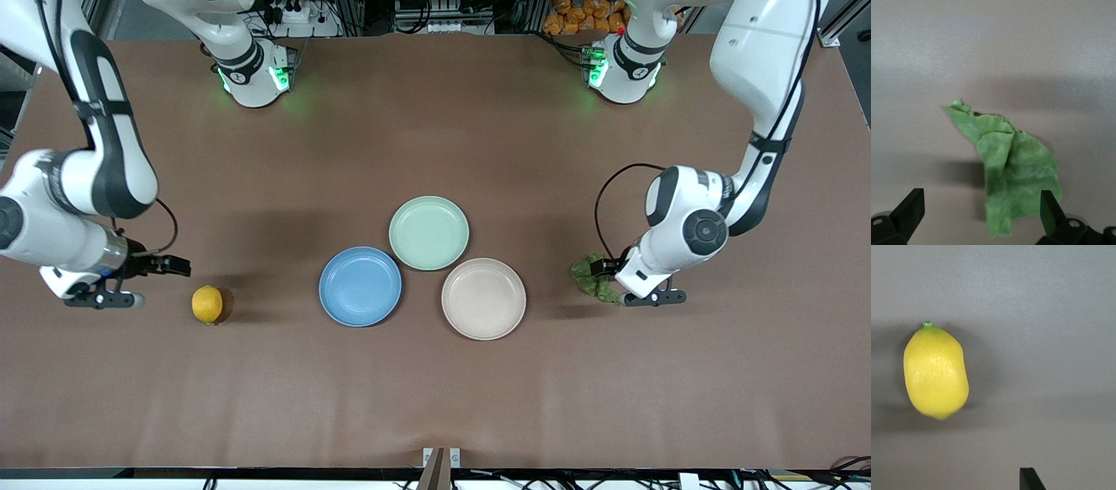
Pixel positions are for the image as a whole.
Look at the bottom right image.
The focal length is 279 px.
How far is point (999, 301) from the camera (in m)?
0.288
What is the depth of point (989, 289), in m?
0.286
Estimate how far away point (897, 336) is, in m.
0.298
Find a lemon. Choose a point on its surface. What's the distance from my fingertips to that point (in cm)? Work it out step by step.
Where the fingertips would meet: at (938, 472), depth ≈ 16.4 cm
Lemon: at (936, 373), depth ≈ 24.7 cm
Forward = object depth − fingertip depth = 24.7 − 16.4 = 8.3 cm
Right of the fingertips ≈ -0.7 cm
Down from the fingertips ≈ -5.8 cm
Distance = √(forward² + right² + down²) = √(8.3² + (-0.7)² + (-5.8)²) = 10.1 cm
